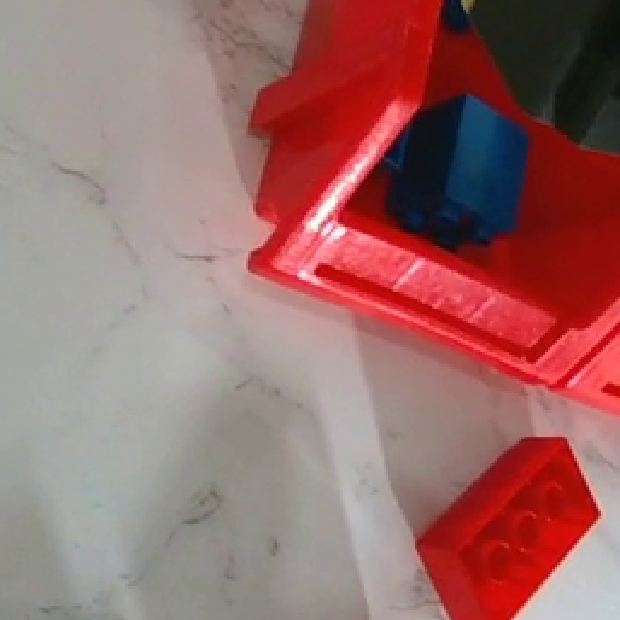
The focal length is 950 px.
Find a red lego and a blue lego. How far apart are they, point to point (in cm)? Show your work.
Red lego: pixel (493, 548), depth ≈ 30.0 cm
Blue lego: pixel (459, 158), depth ≈ 30.6 cm
Gap in the image plane ≈ 12.5 cm
Depth gap = 30.6 - 30.0 = 0.6 cm
Distance = √(gap in the image plane² + depth gap²) = √(12.5² + 0.6²) = 12.5 cm
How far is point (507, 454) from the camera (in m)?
0.33
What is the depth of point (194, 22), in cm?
29.8
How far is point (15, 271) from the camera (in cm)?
25.0
